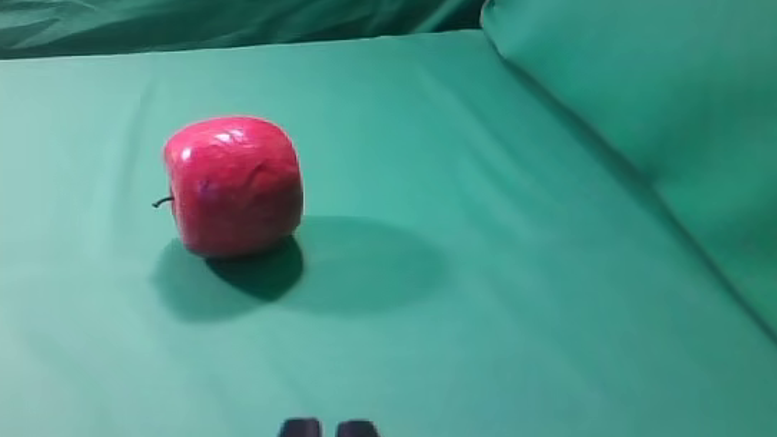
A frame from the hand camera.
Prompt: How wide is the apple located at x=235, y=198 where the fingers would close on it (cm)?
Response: My estimate is 6.7 cm.

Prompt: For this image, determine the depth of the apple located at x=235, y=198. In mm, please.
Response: Depth: 350 mm.

